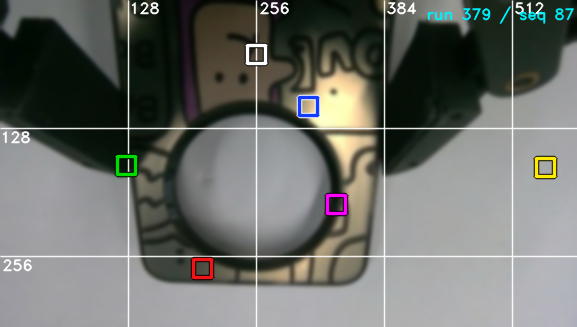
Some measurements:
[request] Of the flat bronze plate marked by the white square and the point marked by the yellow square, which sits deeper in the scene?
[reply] the point marked by the yellow square
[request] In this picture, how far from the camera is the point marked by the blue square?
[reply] about 8.0 cm
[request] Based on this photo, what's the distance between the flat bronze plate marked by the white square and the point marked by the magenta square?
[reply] about 4.8 cm
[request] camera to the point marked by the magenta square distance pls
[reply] about 8.9 cm
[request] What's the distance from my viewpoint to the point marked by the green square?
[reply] about 8.3 cm
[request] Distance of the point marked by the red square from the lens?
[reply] about 9.2 cm
